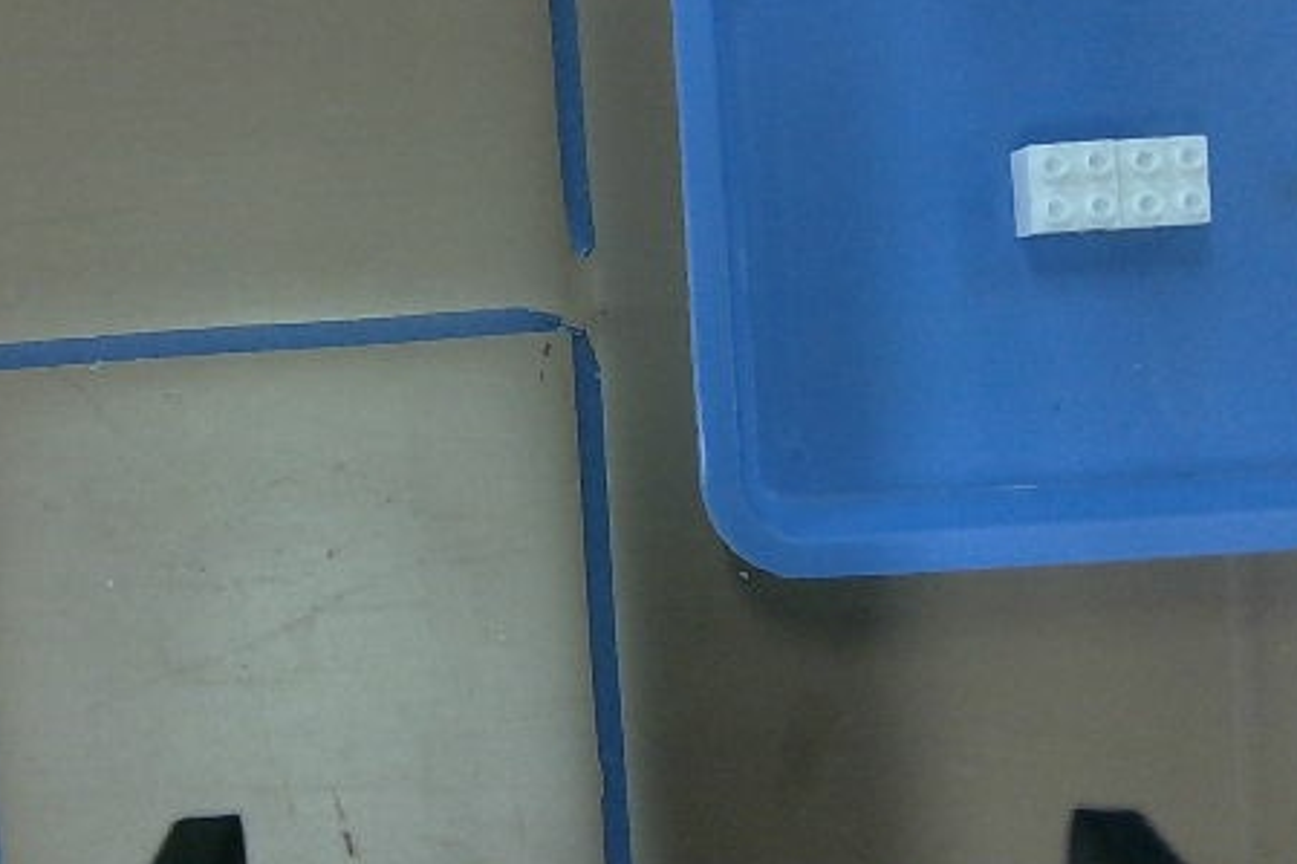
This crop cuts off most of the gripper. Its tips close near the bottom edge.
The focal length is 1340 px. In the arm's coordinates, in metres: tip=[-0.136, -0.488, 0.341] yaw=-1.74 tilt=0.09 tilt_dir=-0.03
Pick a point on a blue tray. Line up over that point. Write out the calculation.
Blue tray: at (914, 1)
Going straight down, the gripper lands at: (604, 482)
Error right in the picture ~ 0.117 m
Error up in the picture ~ 0.181 m
Picture right, in the arm's axes = (cos(yaw), sin(yaw)) = (cos(-1.74), sin(-1.74)) = (-0.168, -0.986)
Picture up, in the arm's axes = (-sin(yaw), cos(yaw)) = (0.986, -0.168)
Move = error right * picture right + error up * picture up = 0.117 * (-0.168, -0.986) + 0.181 * (0.986, -0.168) = (0.159, -0.146) m
New position = tip + move = (-0.136, -0.488) + (0.159, -0.146) = (0.023, -0.634) m
Distance to move = sqrt(0.159**2 + (-0.146)**2) = 0.216 m
Lined up already (within 0.02 m)? 0.216 >= 0.02, so no
